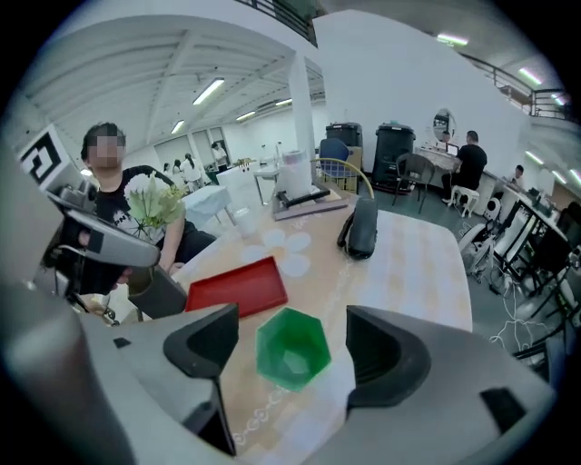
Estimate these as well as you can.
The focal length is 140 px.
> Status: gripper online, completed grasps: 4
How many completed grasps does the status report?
The status reports 4 completed grasps.
> point (x=385, y=158) or the empty red tray at (x=238, y=287) nearer to camera
empty red tray at (x=238, y=287)
> How much is the distance from the empty red tray at (x=238, y=287) to point (x=229, y=201)? Answer in meters. Digits only.
1.79
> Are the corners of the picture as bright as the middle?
No, the corners fade to black while the middle is brightly lit.
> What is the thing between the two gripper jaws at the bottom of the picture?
A green hexagonal cup or bowl
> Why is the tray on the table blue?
The tray on the table is actually red, not blue.
> Camera-to-point (x=246, y=189) range? Answer in meters. Digits only.
3.49
> Camera-wise, point (x=401, y=191) or point (x=406, y=240), which is closer?
point (x=406, y=240)
